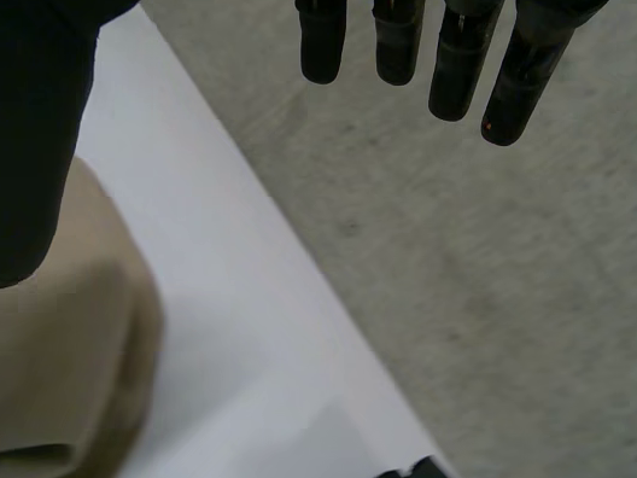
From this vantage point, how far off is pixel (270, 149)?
0.706 m.
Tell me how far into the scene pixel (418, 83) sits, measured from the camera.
0.629 m.
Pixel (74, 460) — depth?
0.229 m.
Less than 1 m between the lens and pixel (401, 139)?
Yes.
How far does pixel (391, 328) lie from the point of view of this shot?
0.663 m.
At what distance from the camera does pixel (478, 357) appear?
0.627 m.
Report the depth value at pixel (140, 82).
0.569 m.
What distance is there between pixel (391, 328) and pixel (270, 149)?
0.313 m.
